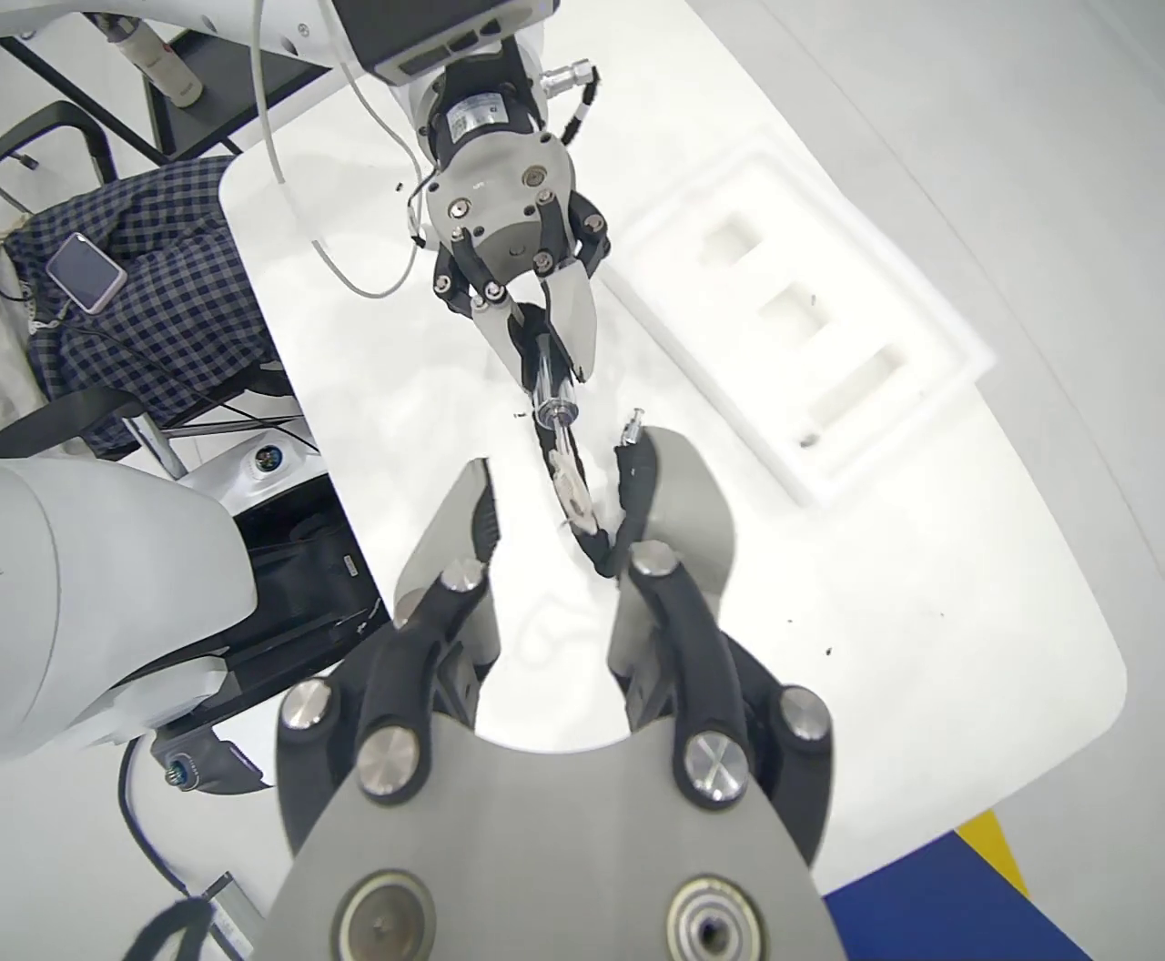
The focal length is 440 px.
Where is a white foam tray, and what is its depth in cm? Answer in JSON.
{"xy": [806, 328], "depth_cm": 38.8}
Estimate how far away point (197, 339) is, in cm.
57.7
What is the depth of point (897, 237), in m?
1.023
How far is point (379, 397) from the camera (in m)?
0.458
